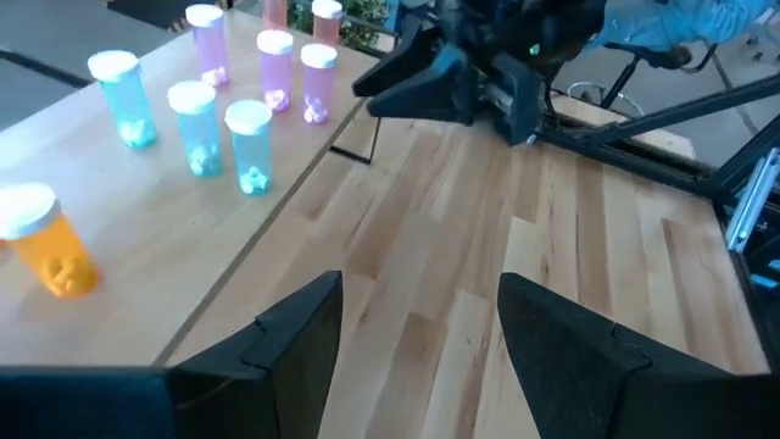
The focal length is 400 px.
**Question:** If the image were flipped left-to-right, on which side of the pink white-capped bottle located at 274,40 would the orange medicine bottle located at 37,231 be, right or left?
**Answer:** right

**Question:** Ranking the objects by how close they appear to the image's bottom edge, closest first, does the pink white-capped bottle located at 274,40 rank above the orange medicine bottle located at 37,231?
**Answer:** no

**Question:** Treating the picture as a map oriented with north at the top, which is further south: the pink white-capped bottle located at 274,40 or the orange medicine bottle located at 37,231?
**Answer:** the orange medicine bottle

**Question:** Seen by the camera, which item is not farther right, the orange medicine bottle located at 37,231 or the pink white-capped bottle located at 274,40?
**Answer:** the orange medicine bottle

